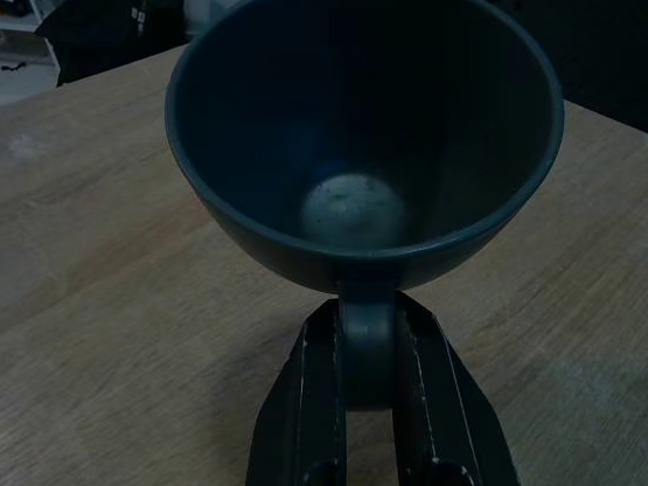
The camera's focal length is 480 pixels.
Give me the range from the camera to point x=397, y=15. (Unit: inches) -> 4.9
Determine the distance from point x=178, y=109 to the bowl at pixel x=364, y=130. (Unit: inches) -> 2.9
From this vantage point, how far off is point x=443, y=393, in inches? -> 2.9
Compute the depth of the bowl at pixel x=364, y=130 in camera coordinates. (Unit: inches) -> 6.2
